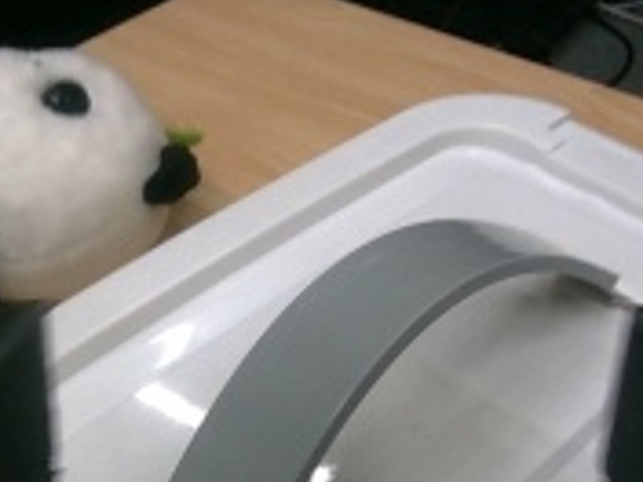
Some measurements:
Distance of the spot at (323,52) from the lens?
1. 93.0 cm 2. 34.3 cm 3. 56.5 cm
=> 3
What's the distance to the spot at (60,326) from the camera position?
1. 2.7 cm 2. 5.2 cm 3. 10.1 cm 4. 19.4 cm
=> 4
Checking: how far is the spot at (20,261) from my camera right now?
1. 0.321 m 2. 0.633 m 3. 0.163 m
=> 1
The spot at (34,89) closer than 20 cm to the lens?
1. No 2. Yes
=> 1
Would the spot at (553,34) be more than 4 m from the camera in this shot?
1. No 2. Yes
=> 1
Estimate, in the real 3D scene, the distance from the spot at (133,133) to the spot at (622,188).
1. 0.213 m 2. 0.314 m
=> 1
